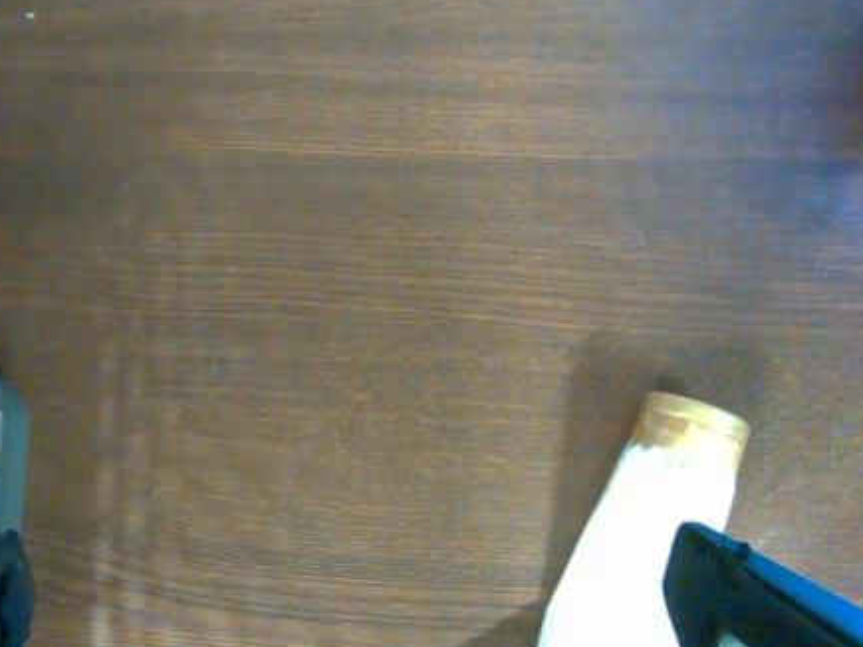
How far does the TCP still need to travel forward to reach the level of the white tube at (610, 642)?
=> 5.3 inches from the fingertips.
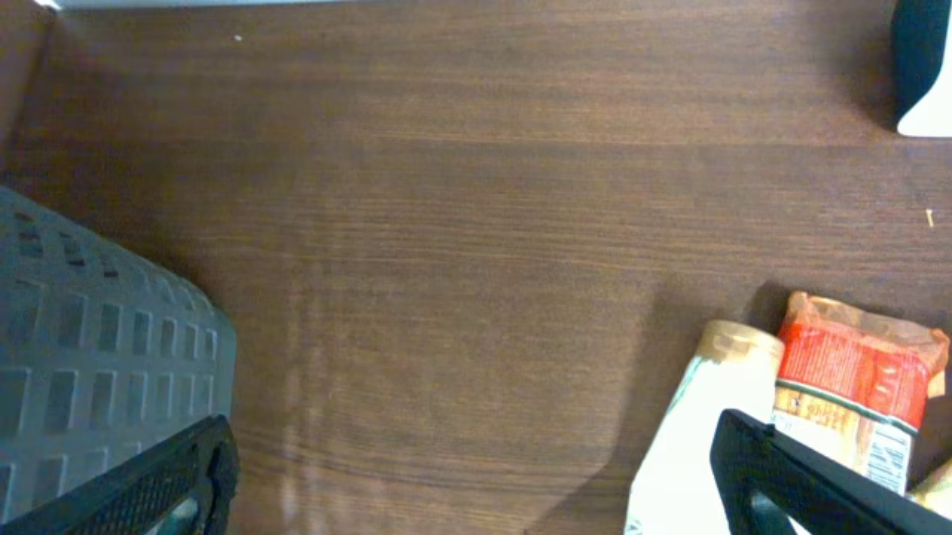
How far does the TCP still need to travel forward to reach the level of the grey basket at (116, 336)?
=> 5.4 inches from the fingertips.
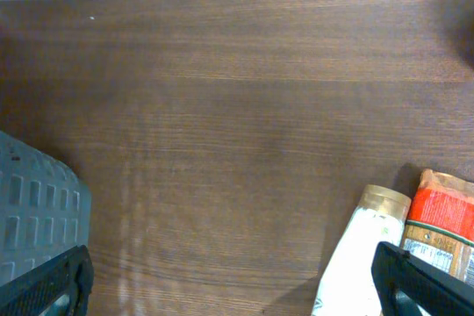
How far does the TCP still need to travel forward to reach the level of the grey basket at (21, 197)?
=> 5.3 inches from the fingertips.
